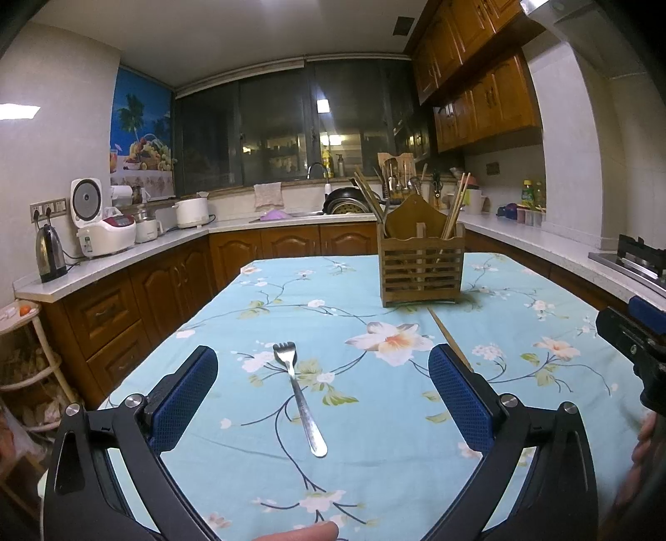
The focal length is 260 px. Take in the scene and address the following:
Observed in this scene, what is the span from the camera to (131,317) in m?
0.831

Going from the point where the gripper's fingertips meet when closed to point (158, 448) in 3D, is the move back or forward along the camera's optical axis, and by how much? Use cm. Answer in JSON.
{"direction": "back", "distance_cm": 7.7}

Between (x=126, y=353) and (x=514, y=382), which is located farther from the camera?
(x=126, y=353)

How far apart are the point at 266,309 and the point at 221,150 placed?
2134 mm

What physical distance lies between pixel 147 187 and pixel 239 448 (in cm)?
221.1

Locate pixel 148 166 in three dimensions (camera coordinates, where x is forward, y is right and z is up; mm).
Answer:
(1670, -1445, 901)

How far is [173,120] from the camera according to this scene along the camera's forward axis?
188.4 centimetres

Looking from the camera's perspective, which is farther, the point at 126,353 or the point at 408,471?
the point at 126,353

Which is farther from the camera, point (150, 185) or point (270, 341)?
point (150, 185)

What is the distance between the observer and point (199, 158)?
204.9 centimetres

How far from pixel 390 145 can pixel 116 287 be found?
211.0 cm

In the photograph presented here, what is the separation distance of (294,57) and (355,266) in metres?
2.184

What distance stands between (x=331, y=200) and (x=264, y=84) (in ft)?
4.639

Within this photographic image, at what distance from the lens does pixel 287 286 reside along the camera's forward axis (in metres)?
0.546

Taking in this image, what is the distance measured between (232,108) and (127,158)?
1.055 meters

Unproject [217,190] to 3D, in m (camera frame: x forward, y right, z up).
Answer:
(2.013, -0.889, 0.716)

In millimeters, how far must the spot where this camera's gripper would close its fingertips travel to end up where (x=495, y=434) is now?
96

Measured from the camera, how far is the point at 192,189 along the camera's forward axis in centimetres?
212.6

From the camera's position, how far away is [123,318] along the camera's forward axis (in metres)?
0.783

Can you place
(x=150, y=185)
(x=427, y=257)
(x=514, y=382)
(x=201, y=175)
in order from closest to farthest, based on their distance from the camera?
(x=514, y=382) → (x=427, y=257) → (x=150, y=185) → (x=201, y=175)

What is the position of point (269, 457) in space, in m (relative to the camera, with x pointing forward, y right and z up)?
(0.163, -0.041, -0.147)

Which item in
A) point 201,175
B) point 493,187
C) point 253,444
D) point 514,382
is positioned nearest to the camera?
point 253,444

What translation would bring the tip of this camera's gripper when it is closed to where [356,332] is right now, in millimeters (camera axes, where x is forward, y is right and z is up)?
(219, 50, -47)

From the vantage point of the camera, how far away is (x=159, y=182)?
1.843 m

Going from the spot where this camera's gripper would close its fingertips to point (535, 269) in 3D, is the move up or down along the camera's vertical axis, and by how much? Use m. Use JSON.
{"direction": "up", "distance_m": 0.045}

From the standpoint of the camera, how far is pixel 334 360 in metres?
0.293

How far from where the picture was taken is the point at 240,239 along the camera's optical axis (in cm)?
150.7
